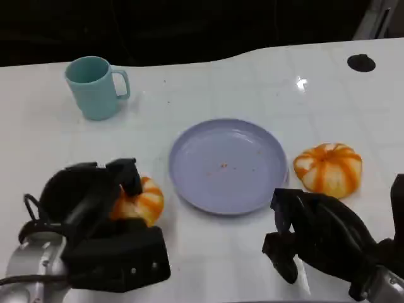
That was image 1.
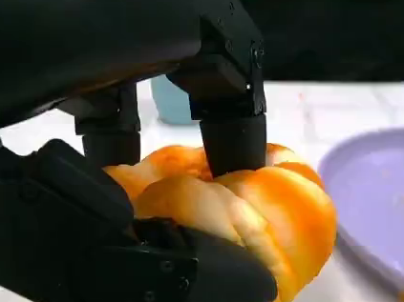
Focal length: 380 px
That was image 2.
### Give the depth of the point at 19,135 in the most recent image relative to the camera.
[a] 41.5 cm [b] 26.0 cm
a

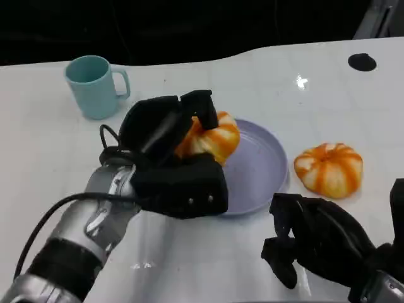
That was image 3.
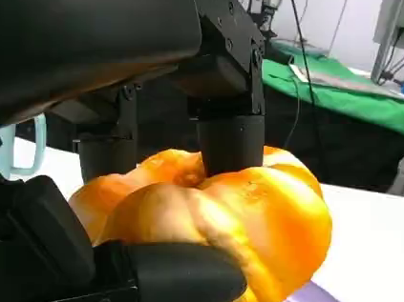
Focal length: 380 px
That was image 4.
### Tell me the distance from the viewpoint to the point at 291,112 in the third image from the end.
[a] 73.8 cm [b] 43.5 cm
b

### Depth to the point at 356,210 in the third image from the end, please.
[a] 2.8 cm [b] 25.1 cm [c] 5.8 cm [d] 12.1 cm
b

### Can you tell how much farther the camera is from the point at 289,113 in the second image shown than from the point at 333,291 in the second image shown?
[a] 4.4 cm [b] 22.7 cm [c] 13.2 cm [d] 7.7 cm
b

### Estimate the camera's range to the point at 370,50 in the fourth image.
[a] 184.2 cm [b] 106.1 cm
a

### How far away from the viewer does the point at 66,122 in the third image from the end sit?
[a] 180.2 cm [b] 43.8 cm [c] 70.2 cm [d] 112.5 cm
b

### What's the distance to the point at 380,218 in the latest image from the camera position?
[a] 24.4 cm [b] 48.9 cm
b

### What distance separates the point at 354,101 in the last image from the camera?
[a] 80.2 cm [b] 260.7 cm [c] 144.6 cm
a

